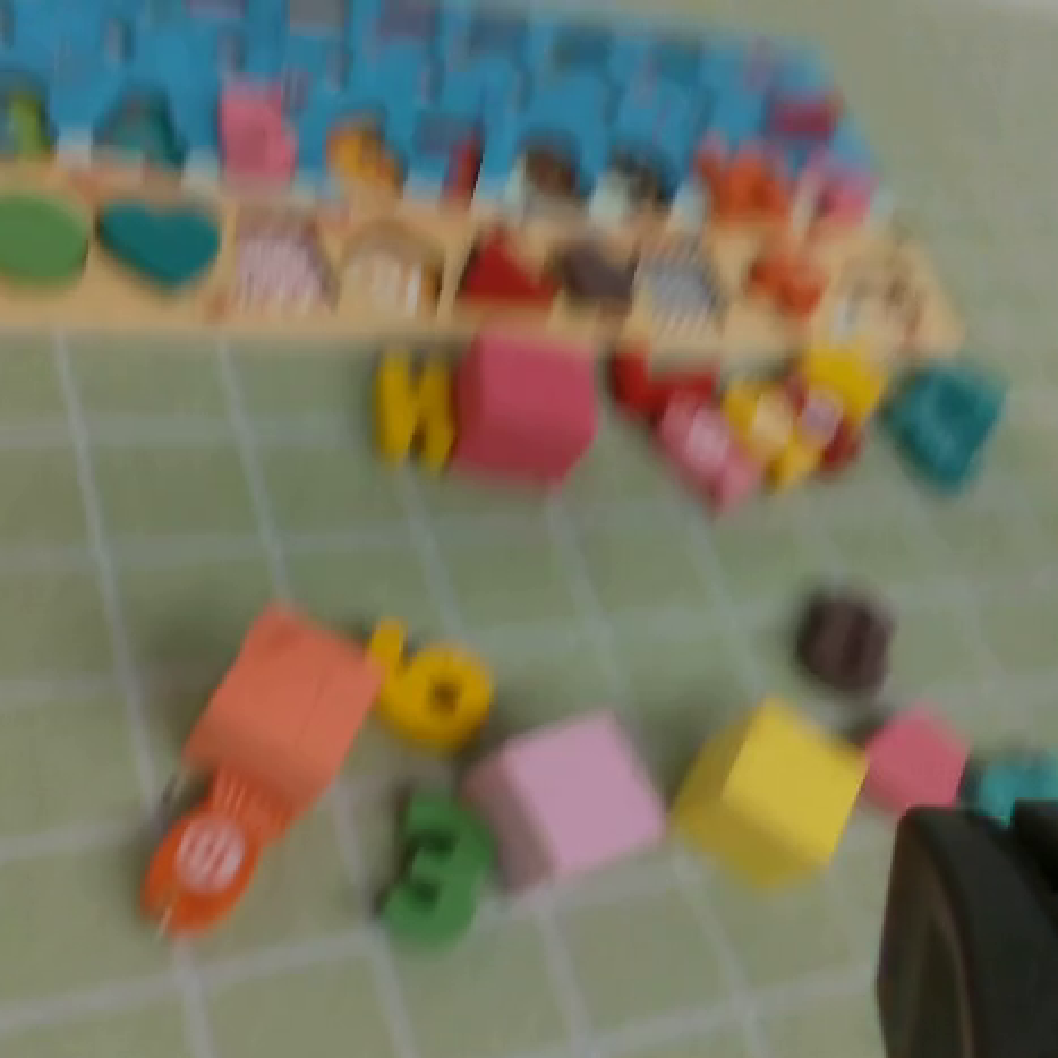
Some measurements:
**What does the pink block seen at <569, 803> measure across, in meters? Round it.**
0.04

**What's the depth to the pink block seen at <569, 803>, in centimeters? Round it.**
34

